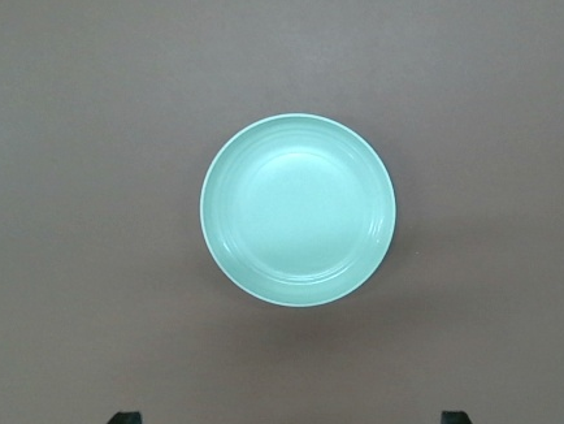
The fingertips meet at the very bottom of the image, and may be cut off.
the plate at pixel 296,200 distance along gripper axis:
0.368 m.
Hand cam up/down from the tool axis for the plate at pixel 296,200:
Up.
